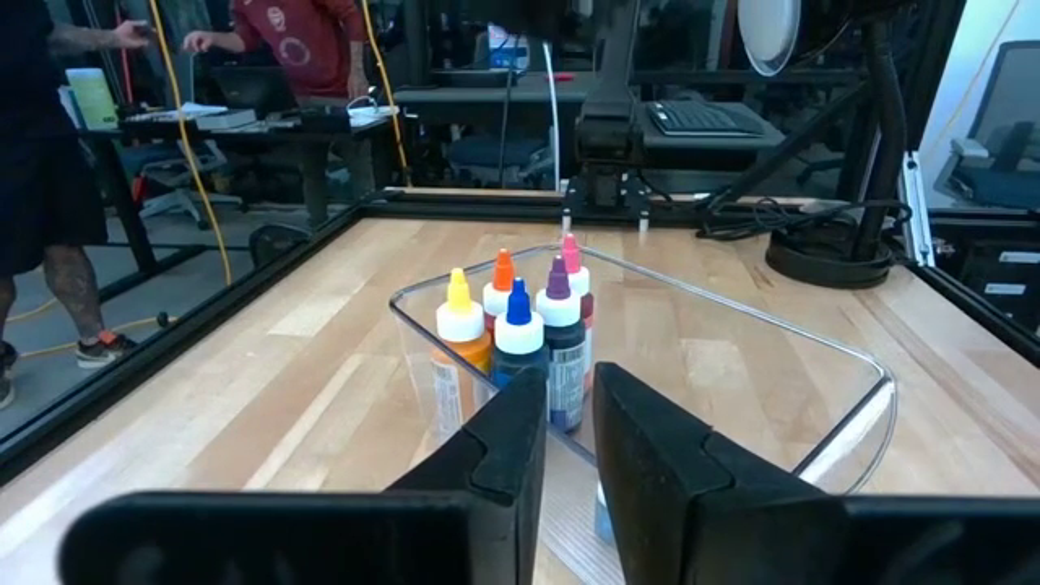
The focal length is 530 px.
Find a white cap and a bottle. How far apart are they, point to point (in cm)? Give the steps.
White cap: pixel (517, 338), depth ≈ 28.8 cm
Bottle: pixel (558, 303), depth ≈ 28.6 cm
Difference across the image ≈ 2.9 cm
Depth difference = 28.8 − 28.6 = 0.2 cm
Straight-line distance = √(difference across the image² + depth difference²) = √(2.9² + 0.2²) = 2.9 cm
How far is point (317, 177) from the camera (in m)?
2.23
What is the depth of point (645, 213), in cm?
73.1
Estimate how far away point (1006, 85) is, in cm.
128.8
